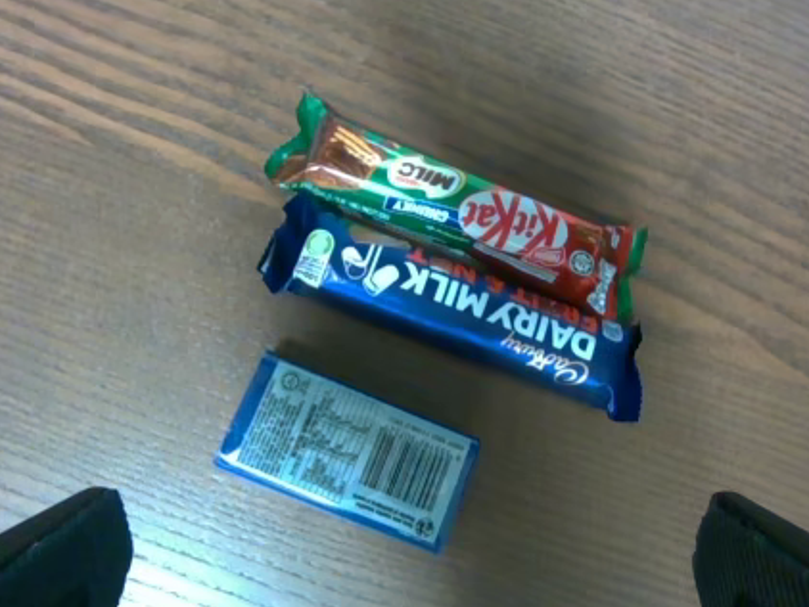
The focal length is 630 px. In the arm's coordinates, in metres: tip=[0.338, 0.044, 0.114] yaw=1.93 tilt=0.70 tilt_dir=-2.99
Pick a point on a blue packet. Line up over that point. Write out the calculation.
Blue packet: pixel (319, 441)
Going straight down, the gripper lands at: (346, 487)
Gap right in the image ≈ -0.010 m
Gap up in the image ≈ 0.014 m
Image right, in the arm's axes = (cos(yaw), sin(yaw)) = (cos(1.93), sin(1.93)) = (-0.352, 0.936)
Image up, in the arm's axes = (-sin(yaw), cos(yaw)) = (-0.936, -0.352)
Move = gap right * image right + gap up * image up = -0.010 * (-0.352, 0.936) + 0.014 * (-0.936, -0.352) = (-0.010, -0.014) m
New position = tip + move = (0.338, 0.044) + (-0.010, -0.014) = (0.328, 0.030) m
Length of the move = sqrt((-0.010)^2 + (-0.014)^2) = 0.017 m
Already lined up (within 0.02 m)? 0.017 < 0.02, so yes
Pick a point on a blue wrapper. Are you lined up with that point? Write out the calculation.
Blue wrapper: pixel (405, 288)
Going straight down, the gripper lands at: (346, 487)
Gap right in the image ≈ 0.019 m
Gap up in the image ≈ 0.067 m
Image right, in the arm's axes = (cos(yaw), sin(yaw)) = (cos(1.93), sin(1.93)) = (-0.352, 0.936)
Image up, in the arm's axes = (-sin(yaw), cos(yaw)) = (-0.936, -0.352)
Move = gap right * image right + gap up * image up = 0.019 * (-0.352, 0.936) + 0.067 * (-0.936, -0.352) = (-0.069, -0.006) m
New position = tip + move = (0.338, 0.044) + (-0.069, -0.006) = (0.269, 0.038) m
Length of the move = sqrt((-0.069)^2 + (-0.006)^2) = 0.069 m
Lined up (within 0.02 m)? 0.069 >= 0.02, so no
